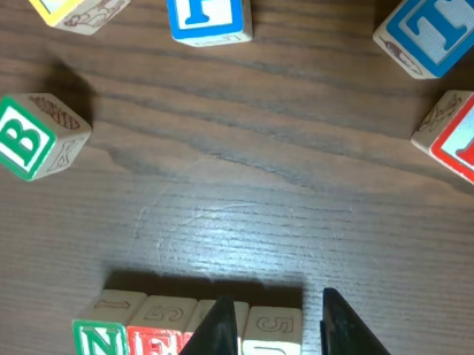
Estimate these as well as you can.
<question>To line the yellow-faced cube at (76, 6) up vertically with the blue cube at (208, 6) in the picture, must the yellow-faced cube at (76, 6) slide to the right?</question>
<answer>yes</answer>
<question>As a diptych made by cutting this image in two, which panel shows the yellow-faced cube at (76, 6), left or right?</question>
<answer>left</answer>
